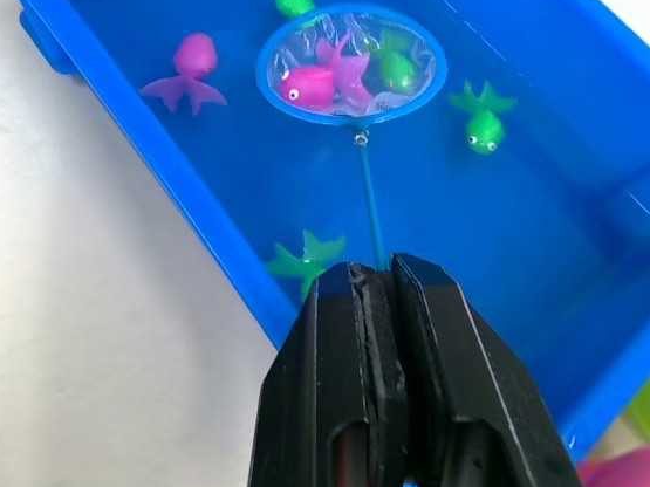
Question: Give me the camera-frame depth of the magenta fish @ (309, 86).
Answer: 18.8 centimeters

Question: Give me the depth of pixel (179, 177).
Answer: 14.6 centimeters

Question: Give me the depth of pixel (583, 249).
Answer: 21.2 centimeters

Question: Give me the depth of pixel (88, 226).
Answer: 19.9 centimeters

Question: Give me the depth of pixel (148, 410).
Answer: 18.0 centimeters

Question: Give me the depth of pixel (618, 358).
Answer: 13.9 centimeters

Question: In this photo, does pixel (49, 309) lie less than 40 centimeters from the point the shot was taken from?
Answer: yep

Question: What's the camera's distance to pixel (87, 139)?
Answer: 21.2 centimeters

